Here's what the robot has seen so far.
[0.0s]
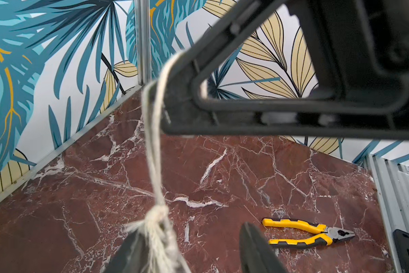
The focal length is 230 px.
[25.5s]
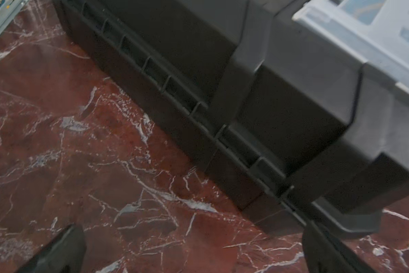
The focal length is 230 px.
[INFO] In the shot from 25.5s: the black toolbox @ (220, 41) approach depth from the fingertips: 80 millimeters
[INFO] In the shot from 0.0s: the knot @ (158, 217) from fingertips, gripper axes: 15 millimeters to the left / 2 millimeters up / 5 millimeters forward
